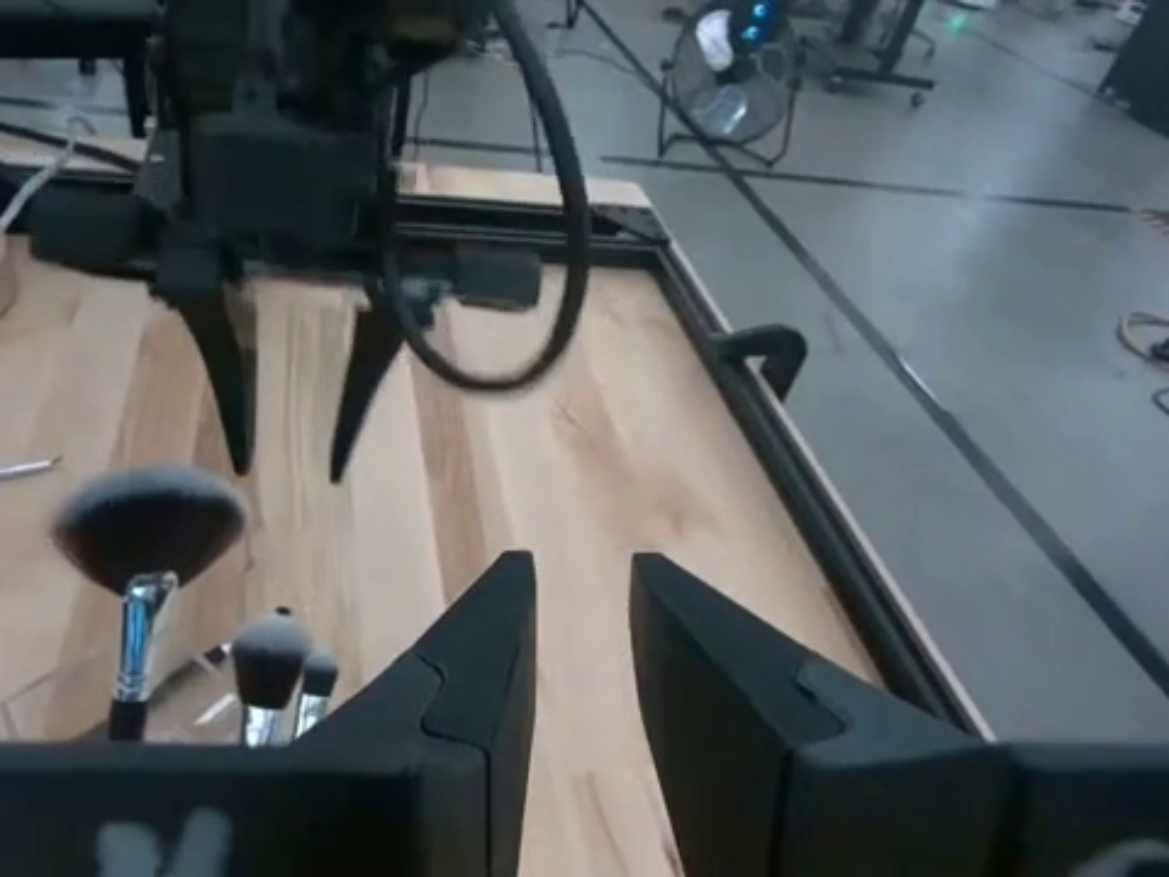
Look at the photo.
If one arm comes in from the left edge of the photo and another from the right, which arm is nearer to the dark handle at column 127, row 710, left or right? Left.
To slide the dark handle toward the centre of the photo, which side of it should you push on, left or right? Left.
